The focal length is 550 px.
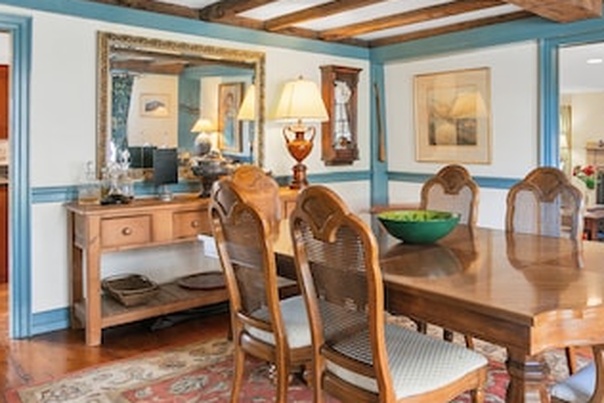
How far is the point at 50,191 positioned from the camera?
12.8 feet

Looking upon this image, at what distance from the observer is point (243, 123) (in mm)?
4747

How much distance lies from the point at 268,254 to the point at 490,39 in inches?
128

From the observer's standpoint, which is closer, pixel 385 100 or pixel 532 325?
pixel 532 325

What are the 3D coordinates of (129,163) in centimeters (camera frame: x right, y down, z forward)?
(-121, -29, 415)

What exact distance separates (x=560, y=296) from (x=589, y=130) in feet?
27.9

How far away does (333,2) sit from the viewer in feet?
13.0

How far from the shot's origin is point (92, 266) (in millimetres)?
3600

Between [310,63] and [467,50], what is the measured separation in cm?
145

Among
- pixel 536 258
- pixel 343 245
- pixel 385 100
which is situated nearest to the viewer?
pixel 343 245

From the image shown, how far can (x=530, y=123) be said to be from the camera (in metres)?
4.28

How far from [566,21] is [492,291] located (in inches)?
115

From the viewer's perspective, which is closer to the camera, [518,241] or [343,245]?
[343,245]

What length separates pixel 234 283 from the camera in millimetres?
2410

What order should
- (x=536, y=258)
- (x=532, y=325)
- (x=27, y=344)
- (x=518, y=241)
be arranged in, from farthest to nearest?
(x=27, y=344), (x=518, y=241), (x=536, y=258), (x=532, y=325)

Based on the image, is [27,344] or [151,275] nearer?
[27,344]

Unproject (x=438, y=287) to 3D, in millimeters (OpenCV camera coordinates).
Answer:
(441, 269, 1738)

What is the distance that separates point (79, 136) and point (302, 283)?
8.67ft

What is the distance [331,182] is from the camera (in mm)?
5368

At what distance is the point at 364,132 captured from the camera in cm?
556

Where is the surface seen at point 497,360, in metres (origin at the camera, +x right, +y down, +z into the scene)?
(1.09, 0.87, 3.02)

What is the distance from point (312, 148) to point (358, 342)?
3392 mm

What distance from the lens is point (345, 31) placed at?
4.86 m
